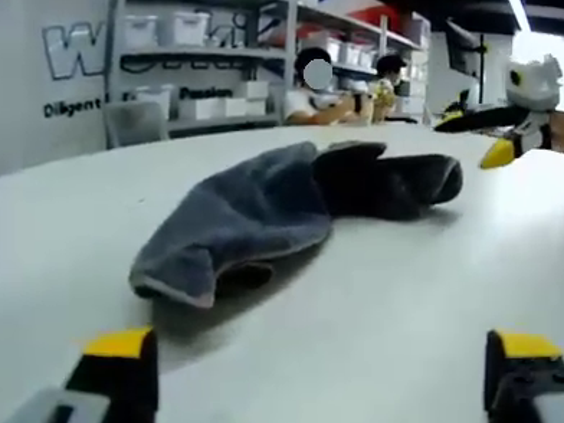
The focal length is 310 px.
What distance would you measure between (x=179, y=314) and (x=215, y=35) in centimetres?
295.5

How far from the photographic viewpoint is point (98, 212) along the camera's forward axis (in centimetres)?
39.6

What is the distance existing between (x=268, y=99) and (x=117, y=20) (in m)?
1.498

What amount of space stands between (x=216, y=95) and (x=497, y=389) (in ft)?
9.901

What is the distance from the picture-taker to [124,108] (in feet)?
4.214

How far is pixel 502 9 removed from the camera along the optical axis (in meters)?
3.254

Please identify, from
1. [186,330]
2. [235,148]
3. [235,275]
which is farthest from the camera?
[235,148]

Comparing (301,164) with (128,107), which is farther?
(128,107)

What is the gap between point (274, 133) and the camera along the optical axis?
1142 millimetres

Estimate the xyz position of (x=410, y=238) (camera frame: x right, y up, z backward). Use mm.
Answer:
(145, -32, -321)

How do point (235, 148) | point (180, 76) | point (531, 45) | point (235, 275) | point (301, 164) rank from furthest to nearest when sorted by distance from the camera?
point (531, 45) > point (180, 76) > point (235, 148) > point (301, 164) > point (235, 275)

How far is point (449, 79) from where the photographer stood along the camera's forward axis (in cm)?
484.9

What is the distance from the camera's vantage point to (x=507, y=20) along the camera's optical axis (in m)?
3.710

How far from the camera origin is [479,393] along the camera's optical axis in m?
0.126

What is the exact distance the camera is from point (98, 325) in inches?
7.49

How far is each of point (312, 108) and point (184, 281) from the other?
1.550 m

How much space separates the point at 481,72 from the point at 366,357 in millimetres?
2267

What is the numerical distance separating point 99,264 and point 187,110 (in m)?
2.204

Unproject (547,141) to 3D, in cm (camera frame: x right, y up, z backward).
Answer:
(35.2, 9.2, -28.0)

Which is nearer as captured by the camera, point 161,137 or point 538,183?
point 538,183

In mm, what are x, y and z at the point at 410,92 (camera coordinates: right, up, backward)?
(2173, 2062, -4585)

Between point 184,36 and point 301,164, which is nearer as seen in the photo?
point 301,164

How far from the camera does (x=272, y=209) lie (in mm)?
313
